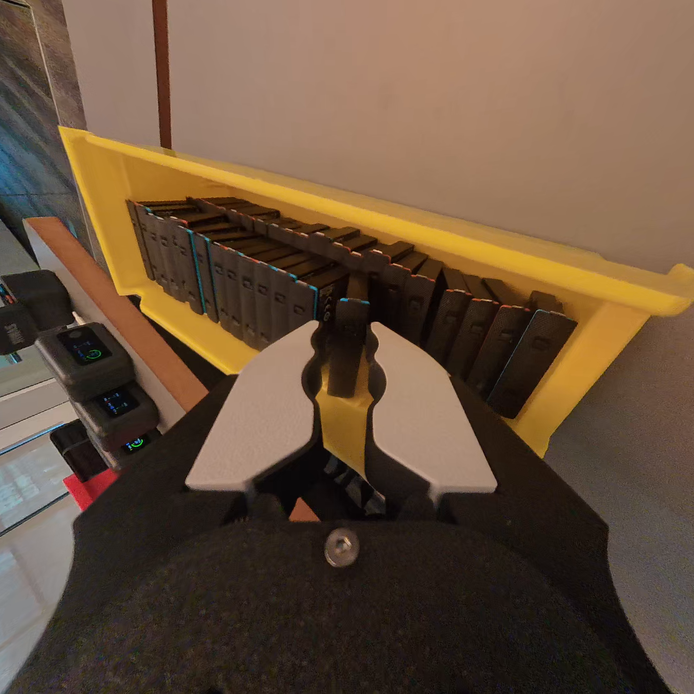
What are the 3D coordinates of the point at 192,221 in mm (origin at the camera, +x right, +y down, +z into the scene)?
(-97, -79, 183)

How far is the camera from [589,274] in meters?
0.056

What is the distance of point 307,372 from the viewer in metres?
0.096

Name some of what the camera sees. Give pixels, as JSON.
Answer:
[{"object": "yellow bin", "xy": [432, 221]}]

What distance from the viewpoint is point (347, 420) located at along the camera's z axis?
146 millimetres

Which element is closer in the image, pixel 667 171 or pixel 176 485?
pixel 176 485

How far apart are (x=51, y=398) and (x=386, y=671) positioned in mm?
4399

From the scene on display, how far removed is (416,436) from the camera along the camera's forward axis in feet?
0.242

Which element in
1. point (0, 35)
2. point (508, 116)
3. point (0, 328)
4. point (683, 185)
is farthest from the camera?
point (0, 35)

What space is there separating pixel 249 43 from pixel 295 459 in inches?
10.16

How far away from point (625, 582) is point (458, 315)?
0.212m

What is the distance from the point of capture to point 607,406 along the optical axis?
153 millimetres

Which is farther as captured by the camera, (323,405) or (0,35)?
(0,35)

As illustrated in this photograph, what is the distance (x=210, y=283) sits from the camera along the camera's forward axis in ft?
0.593

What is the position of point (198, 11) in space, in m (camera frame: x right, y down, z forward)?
(-0.102, -0.231, 0.201)

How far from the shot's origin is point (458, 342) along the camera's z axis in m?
0.143

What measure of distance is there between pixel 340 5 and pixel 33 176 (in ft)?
13.674

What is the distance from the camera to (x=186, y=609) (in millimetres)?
42
